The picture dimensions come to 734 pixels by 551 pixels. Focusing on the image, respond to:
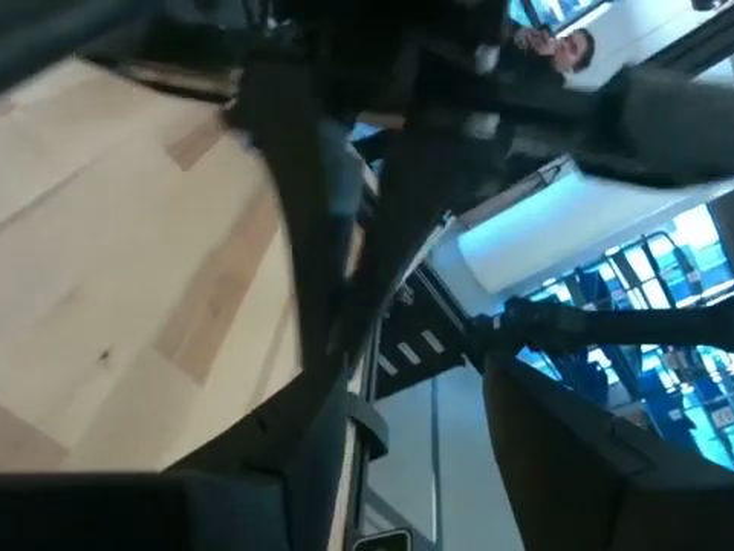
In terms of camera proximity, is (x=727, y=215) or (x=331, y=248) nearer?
(x=331, y=248)

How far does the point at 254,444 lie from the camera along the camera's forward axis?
0.211 ft

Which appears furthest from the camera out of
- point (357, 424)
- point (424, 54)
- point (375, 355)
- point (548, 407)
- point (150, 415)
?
point (375, 355)

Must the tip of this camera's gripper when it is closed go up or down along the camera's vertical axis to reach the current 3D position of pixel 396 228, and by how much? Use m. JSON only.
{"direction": "up", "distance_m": 0.033}

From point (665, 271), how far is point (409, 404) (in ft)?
10.440

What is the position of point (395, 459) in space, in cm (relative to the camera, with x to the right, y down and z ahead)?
(11.7, 75.8, 202.4)

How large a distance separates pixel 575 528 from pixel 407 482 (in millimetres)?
2102

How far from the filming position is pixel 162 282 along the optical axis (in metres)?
0.314

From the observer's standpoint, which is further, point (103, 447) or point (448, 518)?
point (448, 518)

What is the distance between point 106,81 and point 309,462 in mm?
389

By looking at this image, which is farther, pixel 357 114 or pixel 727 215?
pixel 727 215

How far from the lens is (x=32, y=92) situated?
0.989ft

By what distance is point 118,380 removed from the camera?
256 millimetres

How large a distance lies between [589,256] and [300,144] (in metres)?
4.550

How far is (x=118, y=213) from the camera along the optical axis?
12.28 inches

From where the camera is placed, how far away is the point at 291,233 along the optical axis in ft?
0.469

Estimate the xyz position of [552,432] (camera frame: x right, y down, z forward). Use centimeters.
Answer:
(2.8, 2.4, 7.4)

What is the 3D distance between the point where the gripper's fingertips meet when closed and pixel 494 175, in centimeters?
5.6

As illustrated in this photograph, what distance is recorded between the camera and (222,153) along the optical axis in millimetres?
451

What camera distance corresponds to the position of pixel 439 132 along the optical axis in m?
0.127

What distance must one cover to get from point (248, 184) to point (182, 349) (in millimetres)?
207

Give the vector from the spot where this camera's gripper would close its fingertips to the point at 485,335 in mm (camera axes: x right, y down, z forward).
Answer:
(168, 72, 641)

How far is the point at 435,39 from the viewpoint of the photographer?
12.3cm

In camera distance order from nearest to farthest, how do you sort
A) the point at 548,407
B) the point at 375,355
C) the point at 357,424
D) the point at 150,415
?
the point at 548,407 < the point at 150,415 < the point at 357,424 < the point at 375,355

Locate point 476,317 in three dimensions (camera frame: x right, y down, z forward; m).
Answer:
(0.175, 0.067, 0.789)

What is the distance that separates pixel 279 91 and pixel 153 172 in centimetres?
26.6

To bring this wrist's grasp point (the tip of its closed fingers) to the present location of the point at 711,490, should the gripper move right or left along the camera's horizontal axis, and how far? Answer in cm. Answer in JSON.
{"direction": "right", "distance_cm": 1.9}
